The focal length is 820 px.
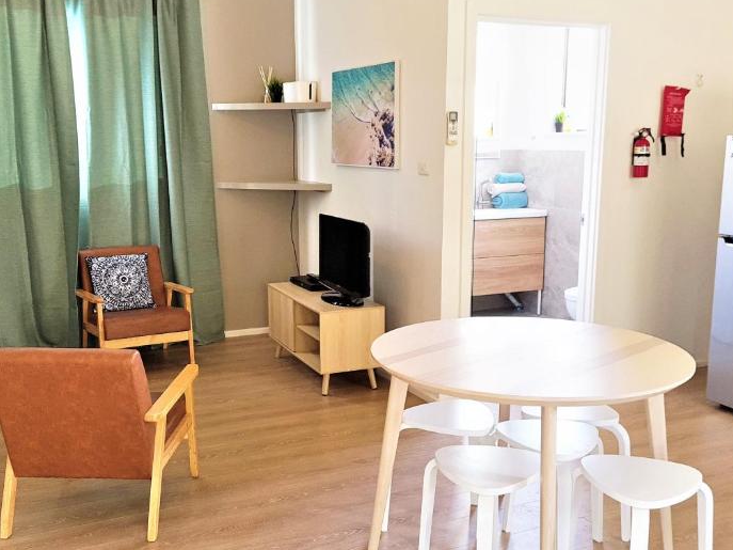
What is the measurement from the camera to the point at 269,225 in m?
6.07

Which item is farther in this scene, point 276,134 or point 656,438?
point 276,134

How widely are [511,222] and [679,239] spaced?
134 cm

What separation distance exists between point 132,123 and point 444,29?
2369 mm

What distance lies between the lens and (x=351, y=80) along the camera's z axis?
5.09 metres

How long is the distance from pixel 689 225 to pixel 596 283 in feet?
2.48

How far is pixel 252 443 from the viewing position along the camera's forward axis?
3.88 m

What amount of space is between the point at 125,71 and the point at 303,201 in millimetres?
1502

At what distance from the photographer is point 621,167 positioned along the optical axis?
469cm

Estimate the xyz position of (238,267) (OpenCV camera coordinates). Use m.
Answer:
(-0.94, -0.05, 6.01)

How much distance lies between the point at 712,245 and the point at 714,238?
0.14ft

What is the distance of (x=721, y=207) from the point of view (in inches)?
171

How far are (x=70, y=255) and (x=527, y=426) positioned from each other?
3689mm

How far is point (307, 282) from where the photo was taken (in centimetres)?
518

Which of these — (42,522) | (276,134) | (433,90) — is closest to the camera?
(42,522)

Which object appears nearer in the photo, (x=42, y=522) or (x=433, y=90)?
(x=42, y=522)

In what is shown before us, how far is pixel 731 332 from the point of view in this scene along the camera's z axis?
4.24m

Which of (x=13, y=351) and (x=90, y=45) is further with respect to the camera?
(x=90, y=45)

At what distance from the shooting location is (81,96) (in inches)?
213

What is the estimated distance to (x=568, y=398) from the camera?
85.9 inches

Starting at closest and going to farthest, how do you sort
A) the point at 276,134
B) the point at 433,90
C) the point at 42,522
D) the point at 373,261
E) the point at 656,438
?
the point at 656,438 → the point at 42,522 → the point at 433,90 → the point at 373,261 → the point at 276,134

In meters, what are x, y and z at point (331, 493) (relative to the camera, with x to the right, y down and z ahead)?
(-0.14, 0.90, 3.32)

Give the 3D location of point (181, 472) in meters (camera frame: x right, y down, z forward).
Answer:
(-0.81, 0.86, 3.54)
